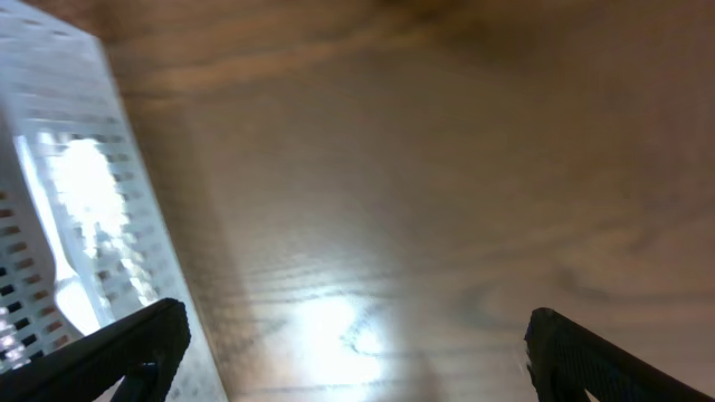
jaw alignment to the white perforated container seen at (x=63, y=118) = 167 millimetres left, 28 millimetres up.
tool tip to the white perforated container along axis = 132 millimetres.
